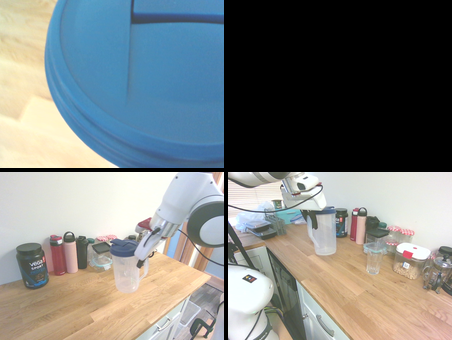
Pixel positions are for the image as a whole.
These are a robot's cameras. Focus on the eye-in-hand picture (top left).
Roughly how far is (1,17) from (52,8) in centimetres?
10.2

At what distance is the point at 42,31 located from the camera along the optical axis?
471mm

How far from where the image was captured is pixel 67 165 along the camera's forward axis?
38.8cm

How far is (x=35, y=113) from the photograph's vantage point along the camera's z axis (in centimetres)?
41.3

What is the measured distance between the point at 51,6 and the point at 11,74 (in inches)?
6.53

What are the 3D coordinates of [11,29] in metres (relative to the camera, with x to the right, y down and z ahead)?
(-0.198, -0.107, 0.467)

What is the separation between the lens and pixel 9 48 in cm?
45.3

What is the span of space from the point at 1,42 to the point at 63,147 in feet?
0.769

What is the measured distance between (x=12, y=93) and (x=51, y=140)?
0.110 m

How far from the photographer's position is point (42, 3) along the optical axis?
0.493 metres

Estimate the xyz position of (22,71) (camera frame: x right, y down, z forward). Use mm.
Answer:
(-167, -23, 439)

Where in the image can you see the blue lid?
[143, 85]

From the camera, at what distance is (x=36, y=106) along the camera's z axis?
0.417 m

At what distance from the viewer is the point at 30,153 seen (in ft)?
1.282

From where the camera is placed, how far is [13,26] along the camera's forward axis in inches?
18.48
